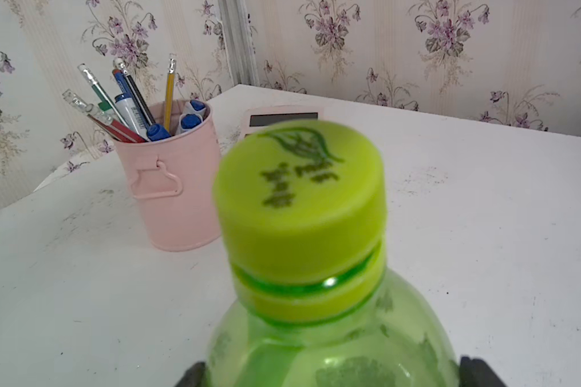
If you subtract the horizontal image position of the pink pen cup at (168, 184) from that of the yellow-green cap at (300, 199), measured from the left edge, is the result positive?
yes

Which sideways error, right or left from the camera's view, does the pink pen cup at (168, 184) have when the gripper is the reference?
left

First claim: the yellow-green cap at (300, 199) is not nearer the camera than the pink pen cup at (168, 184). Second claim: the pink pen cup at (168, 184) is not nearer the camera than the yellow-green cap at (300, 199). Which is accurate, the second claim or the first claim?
the second claim

